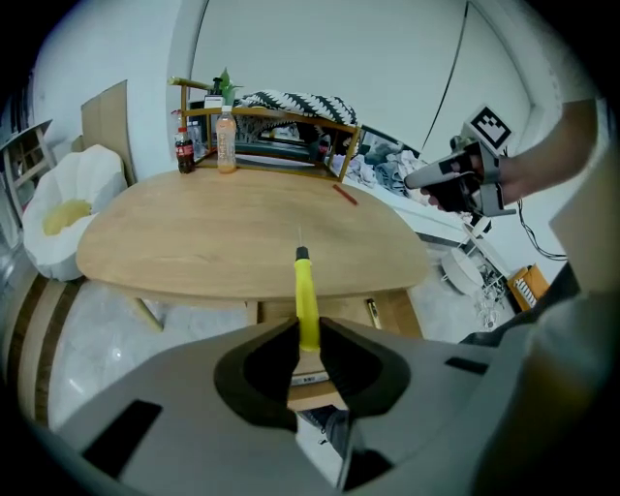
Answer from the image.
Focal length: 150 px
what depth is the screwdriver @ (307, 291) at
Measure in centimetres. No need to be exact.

Its depth is about 12cm.

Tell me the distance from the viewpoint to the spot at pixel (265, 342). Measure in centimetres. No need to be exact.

Maybe 7cm.

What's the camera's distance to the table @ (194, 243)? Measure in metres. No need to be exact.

Roughly 0.22m.

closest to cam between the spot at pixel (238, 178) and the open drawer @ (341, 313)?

The open drawer @ (341, 313) is closest.

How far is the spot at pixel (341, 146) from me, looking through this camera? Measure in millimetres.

I'd estimate 689mm.

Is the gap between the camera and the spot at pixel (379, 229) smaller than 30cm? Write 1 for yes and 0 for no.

0

